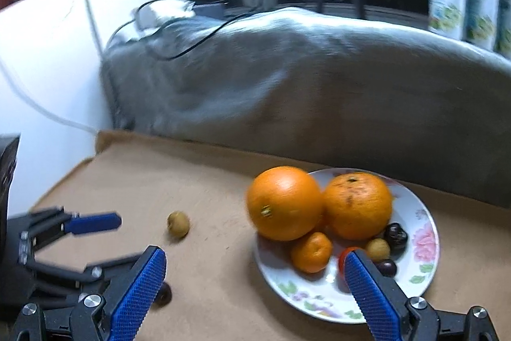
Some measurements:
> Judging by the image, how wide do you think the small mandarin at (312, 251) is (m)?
0.038 m
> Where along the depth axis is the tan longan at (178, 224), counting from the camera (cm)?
26.1 cm
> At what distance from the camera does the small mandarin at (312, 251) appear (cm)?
20.0 cm
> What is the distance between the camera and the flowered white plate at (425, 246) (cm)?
18.4 cm
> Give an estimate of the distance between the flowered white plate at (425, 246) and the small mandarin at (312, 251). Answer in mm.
112 mm
